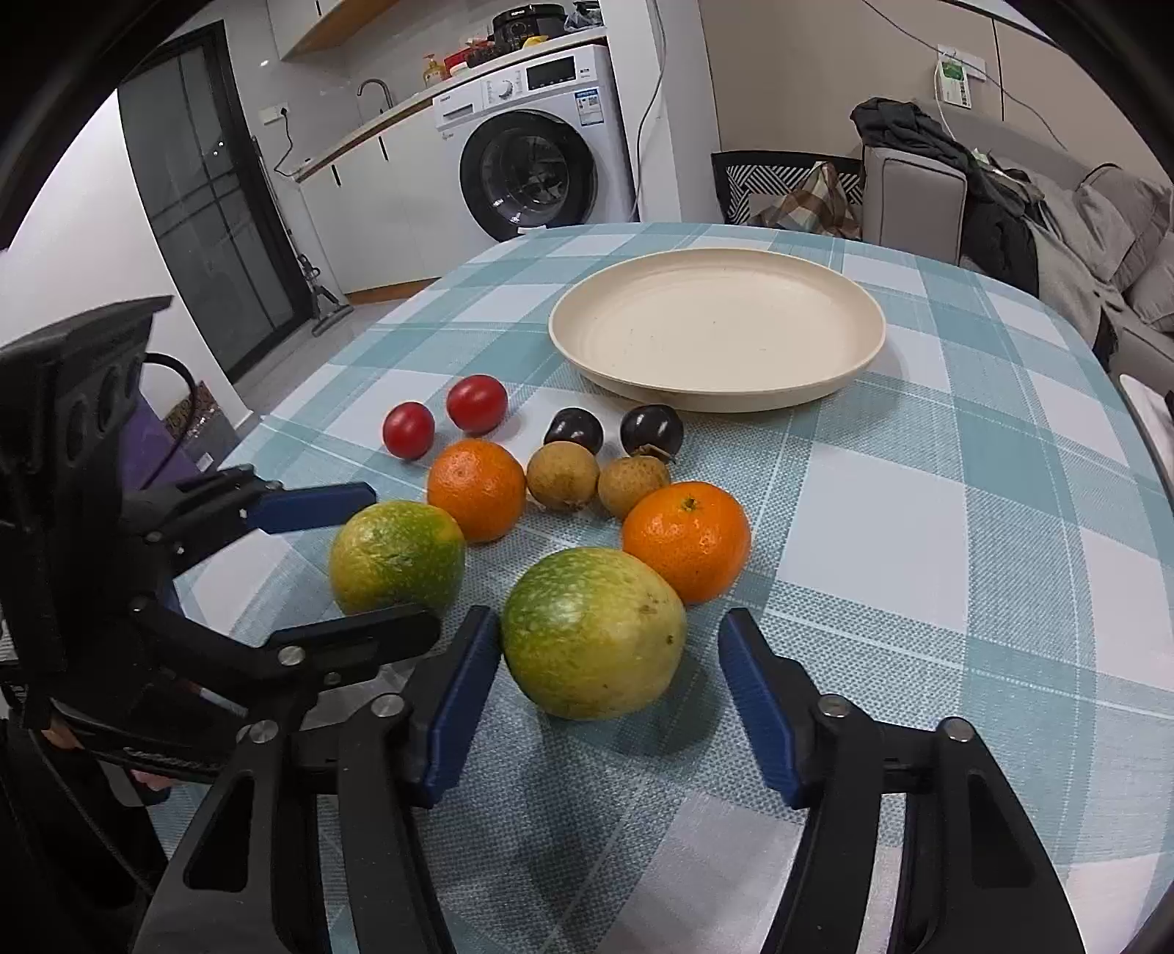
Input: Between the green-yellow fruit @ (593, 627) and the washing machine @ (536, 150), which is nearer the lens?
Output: the green-yellow fruit
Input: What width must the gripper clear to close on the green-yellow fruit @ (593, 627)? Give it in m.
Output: 0.045 metres
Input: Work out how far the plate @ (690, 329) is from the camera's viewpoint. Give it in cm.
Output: 25.7 centimetres
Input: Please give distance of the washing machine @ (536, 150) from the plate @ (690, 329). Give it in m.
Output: 1.375 metres
